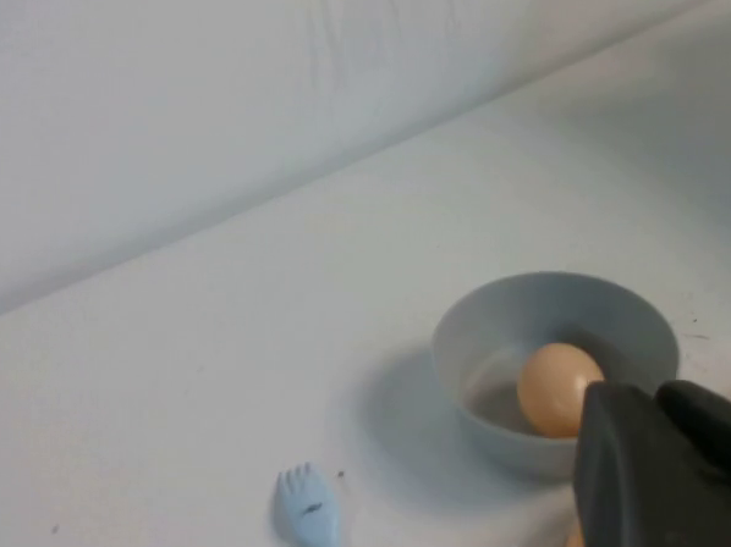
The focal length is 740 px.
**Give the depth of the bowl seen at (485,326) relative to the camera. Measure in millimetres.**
Somewhere near 451 mm.

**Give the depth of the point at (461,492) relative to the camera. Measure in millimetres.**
Somewhere near 393 mm.

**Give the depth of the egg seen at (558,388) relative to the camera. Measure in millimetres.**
Somewhere near 394 mm.

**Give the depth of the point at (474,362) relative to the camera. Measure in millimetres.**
Somewhere near 450 mm.

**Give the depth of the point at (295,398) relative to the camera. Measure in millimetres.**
Somewhere near 471 mm.

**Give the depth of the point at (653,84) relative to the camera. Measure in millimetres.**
Somewhere near 707 mm.

